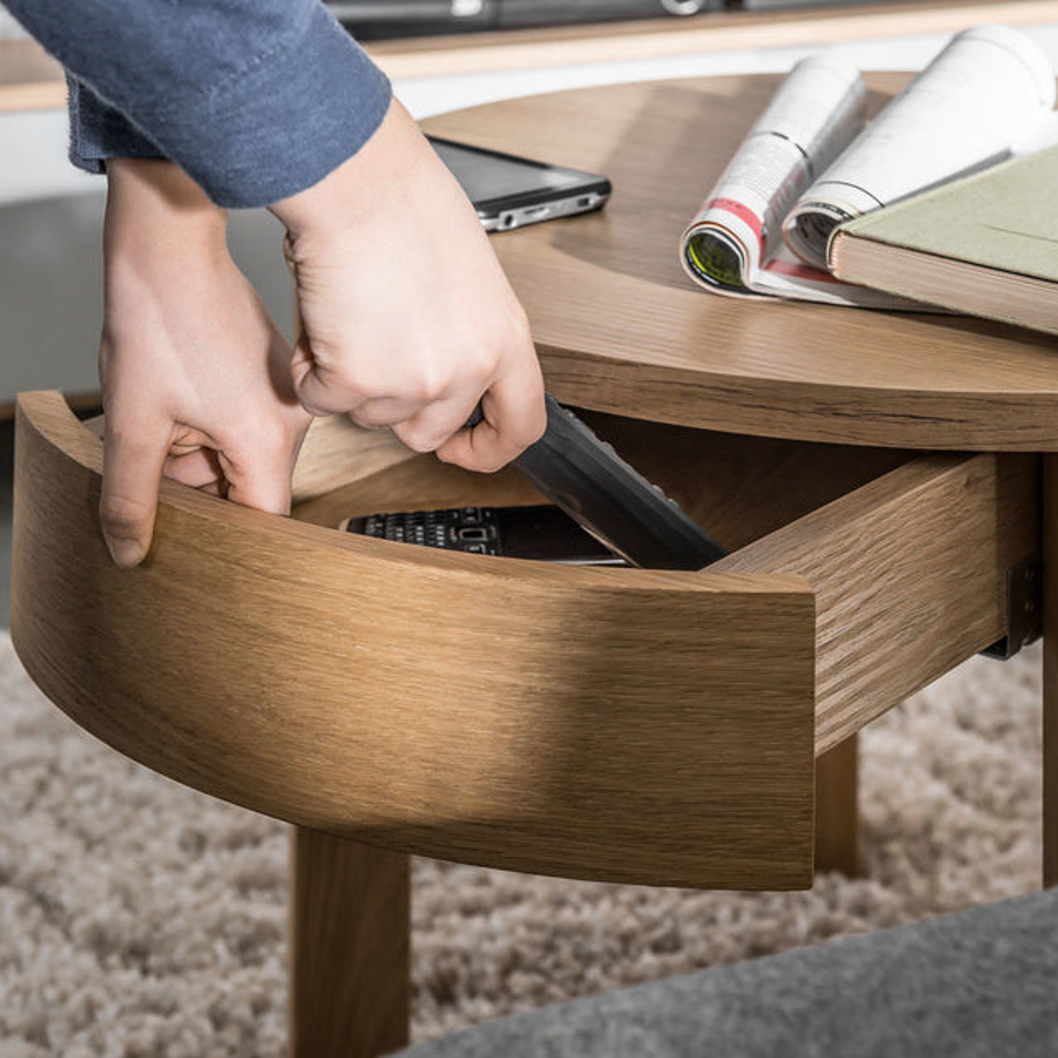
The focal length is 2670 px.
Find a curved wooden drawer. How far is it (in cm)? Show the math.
Location: (504, 658)
Edge pixels: (19, 650), (995, 636)
Size in the image = √((995 − 19)² + (650 − 636)²) = 976 px
True size ≈ 38.0 cm
Depth = focal length × true size / size in the image = 2670 × 38.0 / 976 = 104.0 cm
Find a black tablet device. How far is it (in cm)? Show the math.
Location: (519, 186)
Edge pixels: (427, 140), (603, 203)
Size in the image = √((603 − 427)² + (203 − 140)²) = 187 px
True size ≈ 10.3 cm
Depth = focal length × true size / size in the image = 2670 × 10.3 / 187 = 147.1 cm
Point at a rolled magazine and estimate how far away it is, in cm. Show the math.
Location: (859, 161)
Edge pixels: (688, 268), (1037, 50)
Size in the image = √((1037 − 688)² + (268 − 50)²) = 411 px
True size ≈ 21.6 cm
Depth = focal length × true size / size in the image = 2670 × 21.6 / 411 = 140.3 cm
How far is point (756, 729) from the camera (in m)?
1.019
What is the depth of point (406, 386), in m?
0.996
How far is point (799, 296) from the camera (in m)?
1.307
